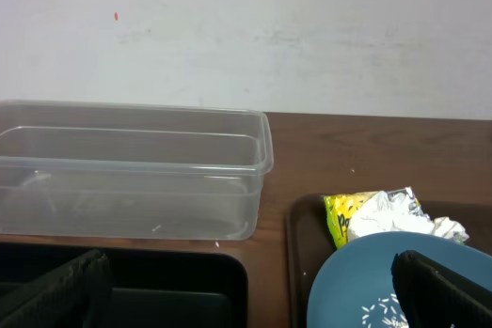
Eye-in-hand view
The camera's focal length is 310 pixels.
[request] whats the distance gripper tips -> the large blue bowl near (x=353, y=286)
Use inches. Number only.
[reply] 7.8
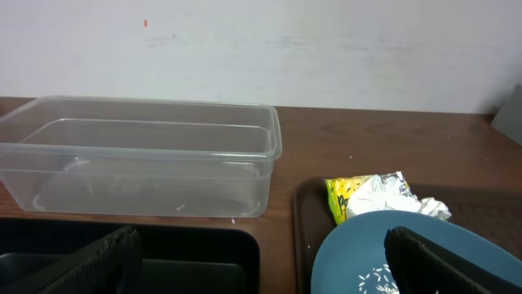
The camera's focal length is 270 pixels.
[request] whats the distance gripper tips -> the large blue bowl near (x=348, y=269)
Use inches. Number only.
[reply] 7.7
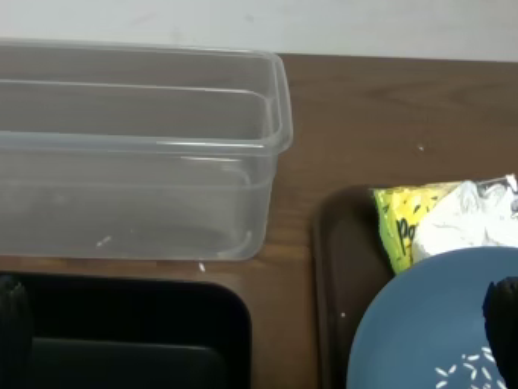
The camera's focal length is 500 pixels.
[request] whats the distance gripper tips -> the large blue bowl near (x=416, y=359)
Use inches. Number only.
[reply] 7.7
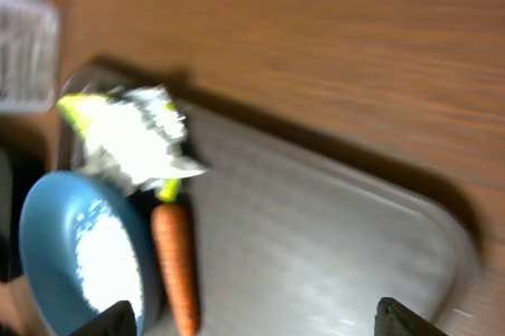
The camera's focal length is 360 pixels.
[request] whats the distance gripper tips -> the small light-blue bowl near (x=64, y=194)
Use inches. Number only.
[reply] 14.0
